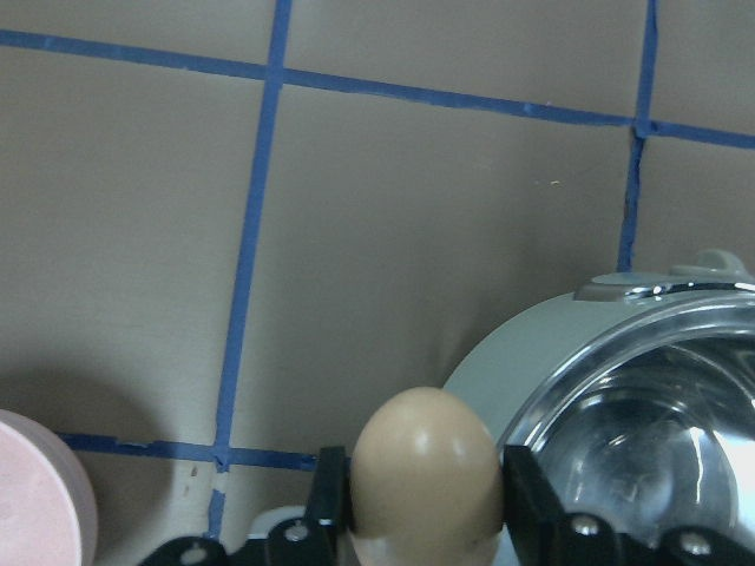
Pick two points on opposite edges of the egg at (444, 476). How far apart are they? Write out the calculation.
Actual span ≈ 4.1 cm
Edge pixels: (350, 476), (501, 476)
Apparent span = 501 - 350 = 151 px
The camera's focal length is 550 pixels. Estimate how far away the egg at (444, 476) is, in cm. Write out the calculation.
Depth = focal length · actual span / apparent span = 550 · 4.1 / 151 = 14.9 cm
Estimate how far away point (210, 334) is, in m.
0.33
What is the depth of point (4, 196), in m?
0.32
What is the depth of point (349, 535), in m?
0.15
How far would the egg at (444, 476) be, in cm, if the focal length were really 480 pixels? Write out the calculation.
Depth = focal length · actual span / apparent span = 480 · 4.1 / 151 = 13.0 cm
